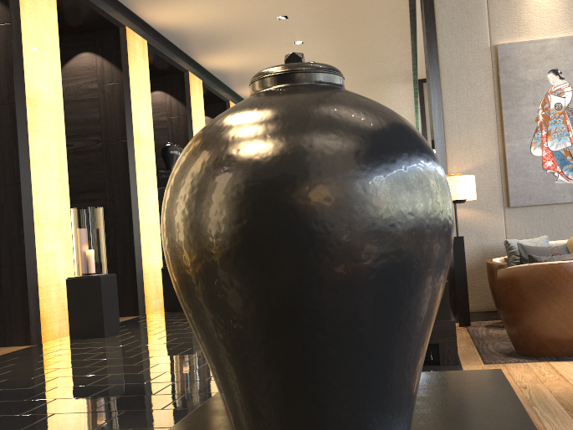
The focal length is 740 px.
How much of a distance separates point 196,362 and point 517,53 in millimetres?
3995

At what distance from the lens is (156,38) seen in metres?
12.1

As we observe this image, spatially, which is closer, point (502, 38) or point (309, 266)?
point (309, 266)

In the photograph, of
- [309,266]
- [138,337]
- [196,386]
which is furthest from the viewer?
[138,337]

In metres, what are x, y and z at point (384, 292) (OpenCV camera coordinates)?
(0.09, 0.07, 0.67)

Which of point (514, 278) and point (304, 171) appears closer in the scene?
point (304, 171)

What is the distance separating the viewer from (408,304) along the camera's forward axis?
0.69 m

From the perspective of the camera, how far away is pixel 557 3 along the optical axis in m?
6.76

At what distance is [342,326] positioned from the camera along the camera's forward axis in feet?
2.19

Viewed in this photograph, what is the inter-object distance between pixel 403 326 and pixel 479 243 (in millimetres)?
6343

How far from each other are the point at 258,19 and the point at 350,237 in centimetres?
1140

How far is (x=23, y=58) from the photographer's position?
25.7 feet

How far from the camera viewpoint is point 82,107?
10.7 m

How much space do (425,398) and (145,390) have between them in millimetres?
3459

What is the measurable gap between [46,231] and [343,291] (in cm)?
780

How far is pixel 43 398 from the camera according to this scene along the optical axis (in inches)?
176

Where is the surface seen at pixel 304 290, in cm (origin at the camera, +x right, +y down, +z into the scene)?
(2, 7, 65)

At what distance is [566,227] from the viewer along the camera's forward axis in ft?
21.9

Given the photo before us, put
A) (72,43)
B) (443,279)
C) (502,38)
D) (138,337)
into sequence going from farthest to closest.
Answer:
1. (72,43)
2. (138,337)
3. (502,38)
4. (443,279)

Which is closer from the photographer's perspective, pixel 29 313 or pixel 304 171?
pixel 304 171

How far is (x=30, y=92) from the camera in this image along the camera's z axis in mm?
7924

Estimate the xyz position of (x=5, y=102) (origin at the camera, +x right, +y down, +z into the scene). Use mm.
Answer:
(-2912, -1164, 7732)

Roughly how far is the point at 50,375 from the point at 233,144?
5157mm
